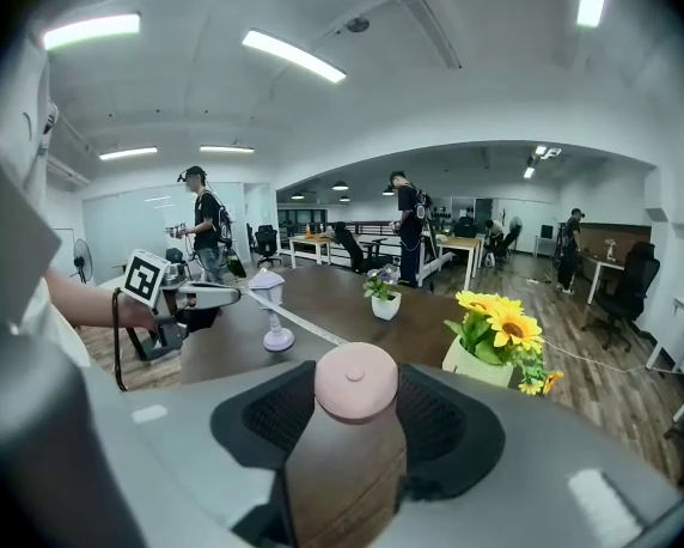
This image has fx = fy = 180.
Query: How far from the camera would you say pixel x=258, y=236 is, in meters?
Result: 3.814 meters
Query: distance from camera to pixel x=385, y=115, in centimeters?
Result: 229.0 centimeters
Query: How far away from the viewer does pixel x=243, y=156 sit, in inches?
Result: 163.2 inches
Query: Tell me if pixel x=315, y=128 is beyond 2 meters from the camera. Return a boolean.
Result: true
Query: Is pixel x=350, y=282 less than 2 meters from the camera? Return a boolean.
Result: true
